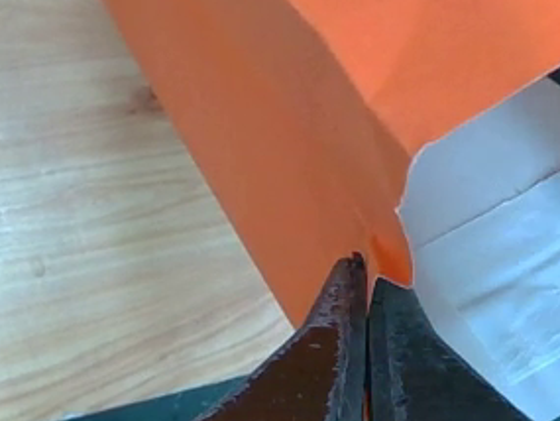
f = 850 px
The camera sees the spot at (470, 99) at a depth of 8.8cm.
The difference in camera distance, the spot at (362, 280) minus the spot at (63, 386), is -21.1cm.
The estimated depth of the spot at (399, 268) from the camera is 12.1cm.
